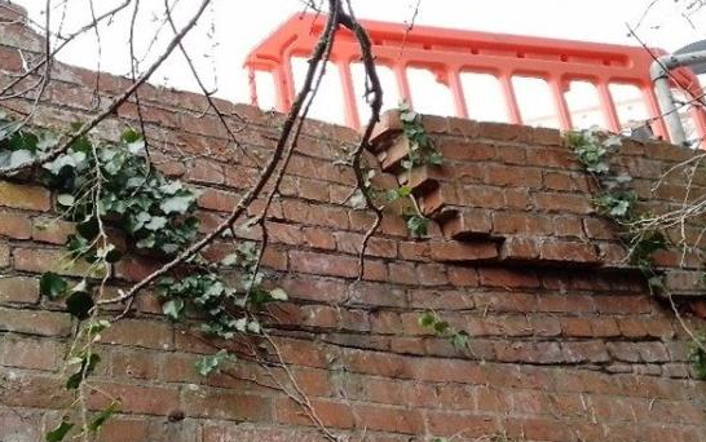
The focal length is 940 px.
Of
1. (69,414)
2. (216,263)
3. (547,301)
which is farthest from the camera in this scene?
(547,301)

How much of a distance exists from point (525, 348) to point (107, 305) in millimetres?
1306

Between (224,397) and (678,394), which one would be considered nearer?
(224,397)

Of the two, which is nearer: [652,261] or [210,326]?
[210,326]

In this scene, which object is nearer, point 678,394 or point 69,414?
point 69,414

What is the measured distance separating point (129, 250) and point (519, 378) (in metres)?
1.22

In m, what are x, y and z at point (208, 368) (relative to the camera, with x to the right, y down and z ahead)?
(-0.36, 0.36, 2.32)

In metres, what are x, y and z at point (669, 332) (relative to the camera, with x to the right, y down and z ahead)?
(1.08, 0.38, 3.26)

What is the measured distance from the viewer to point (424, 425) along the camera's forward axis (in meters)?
2.59

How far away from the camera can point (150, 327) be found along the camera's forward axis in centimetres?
233

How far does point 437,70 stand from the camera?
418cm

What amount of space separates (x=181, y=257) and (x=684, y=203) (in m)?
2.16

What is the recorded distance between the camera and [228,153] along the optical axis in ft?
9.02

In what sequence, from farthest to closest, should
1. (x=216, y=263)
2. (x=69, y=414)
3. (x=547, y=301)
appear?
(x=547, y=301) → (x=216, y=263) → (x=69, y=414)

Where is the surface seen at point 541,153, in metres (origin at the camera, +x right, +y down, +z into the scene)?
(0.65, -0.23, 3.28)

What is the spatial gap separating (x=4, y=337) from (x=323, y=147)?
1.20 m

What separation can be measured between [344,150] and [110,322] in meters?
1.08

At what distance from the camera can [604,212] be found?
3.29m

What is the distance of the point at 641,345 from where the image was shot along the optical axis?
10.4 feet

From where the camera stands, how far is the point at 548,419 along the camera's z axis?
2807 mm

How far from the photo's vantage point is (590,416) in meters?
2.89

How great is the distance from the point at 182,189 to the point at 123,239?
0.20m

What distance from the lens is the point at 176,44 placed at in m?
1.56
